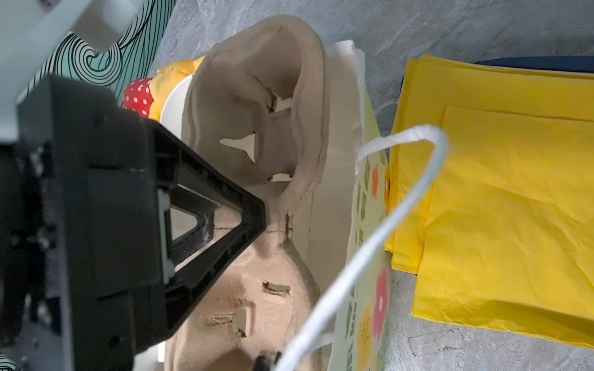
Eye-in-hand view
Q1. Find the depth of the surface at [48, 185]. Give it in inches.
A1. 2.5 inches

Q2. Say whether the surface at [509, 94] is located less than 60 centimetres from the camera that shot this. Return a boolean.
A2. true

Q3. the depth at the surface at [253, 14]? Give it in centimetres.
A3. 57.6 centimetres

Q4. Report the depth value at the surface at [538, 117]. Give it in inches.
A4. 12.0 inches

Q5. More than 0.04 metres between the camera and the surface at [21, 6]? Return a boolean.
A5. true

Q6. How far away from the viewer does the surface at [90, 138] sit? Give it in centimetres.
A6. 6.3 centimetres

